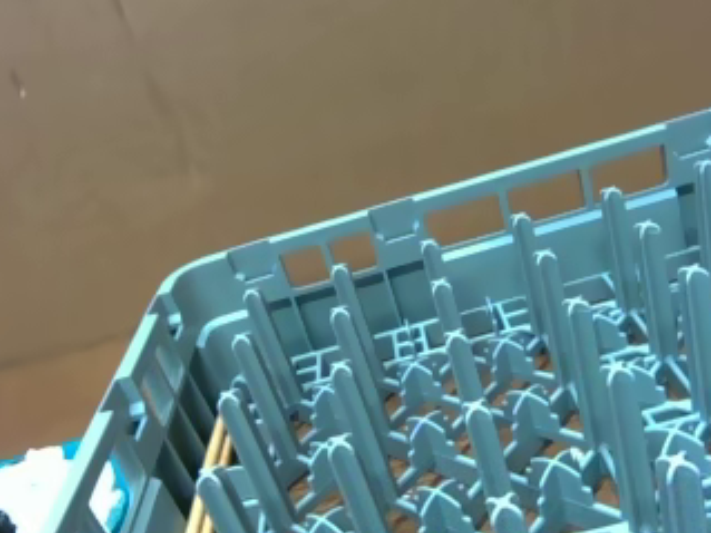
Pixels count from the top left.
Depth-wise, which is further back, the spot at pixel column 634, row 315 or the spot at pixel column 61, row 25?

The spot at pixel column 61, row 25

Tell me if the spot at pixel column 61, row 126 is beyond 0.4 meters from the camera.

Yes

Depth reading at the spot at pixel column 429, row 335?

0.463 meters

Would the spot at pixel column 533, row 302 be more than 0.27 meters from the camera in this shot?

Yes

